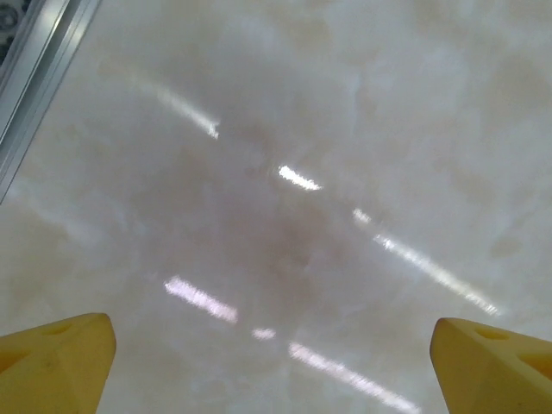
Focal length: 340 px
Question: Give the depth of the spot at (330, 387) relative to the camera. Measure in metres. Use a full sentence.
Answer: From the lens, the spot at (330, 387) is about 0.167 m away.

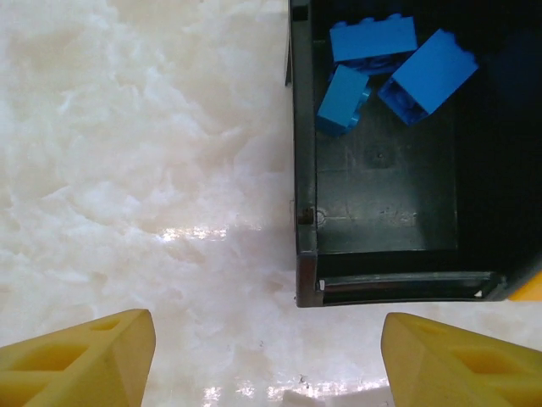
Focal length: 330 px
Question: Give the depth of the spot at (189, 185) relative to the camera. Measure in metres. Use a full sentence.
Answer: From the lens, the spot at (189, 185) is about 0.228 m away.

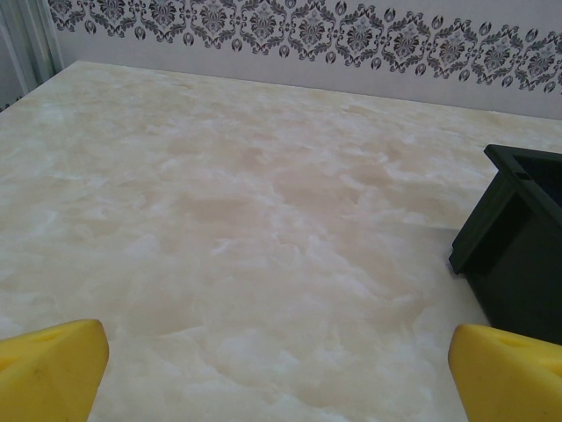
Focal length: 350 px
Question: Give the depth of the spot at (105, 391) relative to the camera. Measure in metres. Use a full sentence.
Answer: From the lens, the spot at (105, 391) is about 0.151 m away.

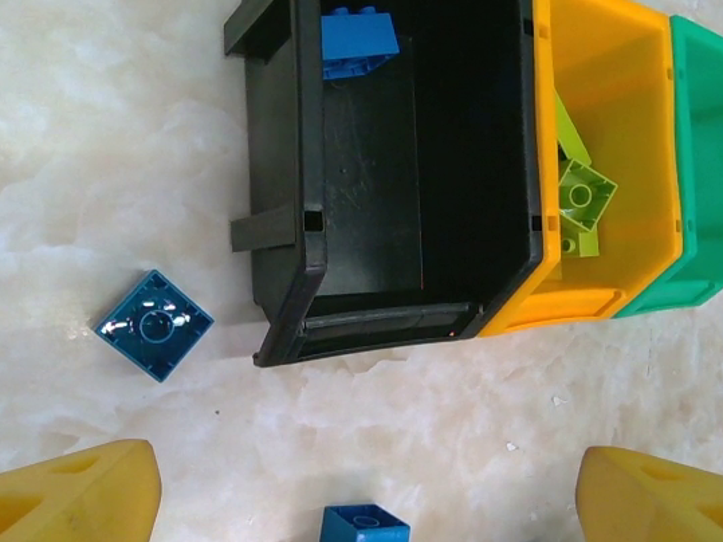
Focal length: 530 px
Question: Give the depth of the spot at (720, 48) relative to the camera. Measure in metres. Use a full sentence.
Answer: From the lens, the spot at (720, 48) is about 0.334 m away.

